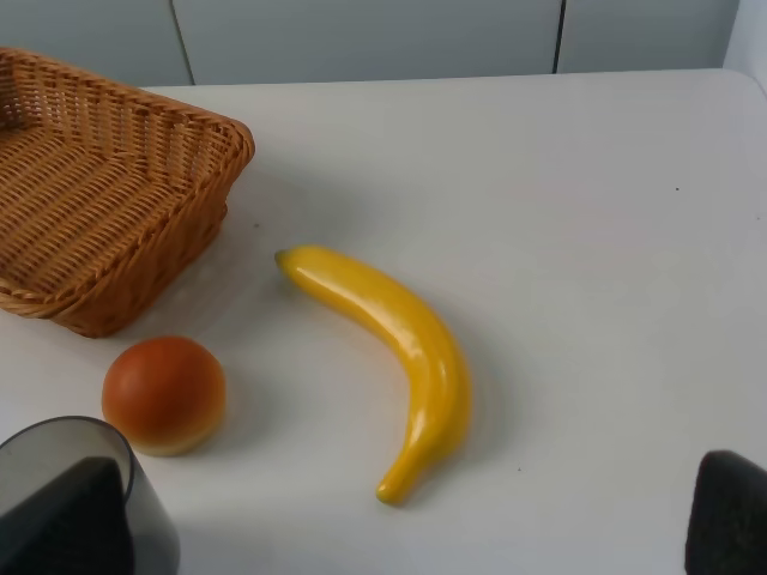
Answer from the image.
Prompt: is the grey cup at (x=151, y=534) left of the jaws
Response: Yes

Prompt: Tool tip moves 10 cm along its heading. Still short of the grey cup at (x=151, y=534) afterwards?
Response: Yes

